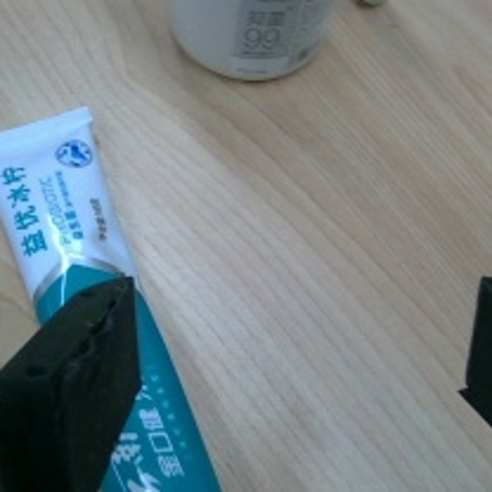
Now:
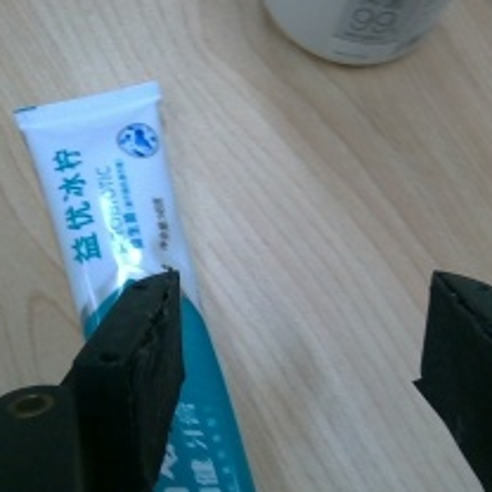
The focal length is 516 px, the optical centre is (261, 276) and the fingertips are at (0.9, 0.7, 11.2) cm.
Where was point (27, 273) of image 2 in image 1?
out of view
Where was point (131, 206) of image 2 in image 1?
[71, 206]
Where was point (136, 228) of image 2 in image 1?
[76, 223]
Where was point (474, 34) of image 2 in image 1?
[357, 47]
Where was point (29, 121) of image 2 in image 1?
out of view
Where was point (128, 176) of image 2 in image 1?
[67, 182]
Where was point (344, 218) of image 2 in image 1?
[262, 205]
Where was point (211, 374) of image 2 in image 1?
[152, 338]
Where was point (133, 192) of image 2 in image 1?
[72, 195]
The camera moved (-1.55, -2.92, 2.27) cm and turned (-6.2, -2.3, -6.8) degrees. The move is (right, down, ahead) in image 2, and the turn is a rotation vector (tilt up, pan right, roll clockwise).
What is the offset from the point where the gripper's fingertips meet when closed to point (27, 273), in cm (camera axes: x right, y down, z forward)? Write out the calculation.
Match in image 1: out of view, so can't triangulate
Depth by eye ≈ 15.9 cm
Right of the camera = (x - centre x) · depth / focal length = (27 - 261) · 15.9 / 516 = -7.2 cm
Down from the camera = (y - centre y) · depth / focal length = (273 - 276) · 15.9 / 516 = -0.1 cm
Offset = (right, down, depth) - fingertips = (-7.2, -0.1, 15.9) - (0.9, 0.7, 11.2) = (-8.1, -0.8, 4.7) cm
Between the fingers? no
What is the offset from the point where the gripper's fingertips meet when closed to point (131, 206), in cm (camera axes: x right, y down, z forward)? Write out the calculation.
Match in image 1: (71, 206)
Lens distortion: small
Corrected for the turn = (71, 206) rotated by (6.2, 2.3, 6.8) degrees = (103, 128)
Disparity in y = 128 - 206 = -78 px
Pixels from centre = 128 - 276 = -148 px
Depth = (focal length · move down - pixels from centre · move ahead) / disparity = (516 · (-2.92) - (-148) · 2.27) / (-78) = (-1506.72 - (-335.96)) / (-78) = -1170.76 / (-78) = 15.0 cm
Right of the camera = (x - centre x) · depth / focal length = (131 - 261) · 15.0 / 516 = -3.8 cm
Down from the camera = (y - centre y) · depth / focal length = (206 - 276) · 15.0 / 516 = -2.0 cm
Offset = (right, down, depth) - fingertips = (-3.8, -2.0, 15.0) - (0.9, 0.7, 11.2) = (-4.7, -2.7, 3.8) cm
Between the fingers? no
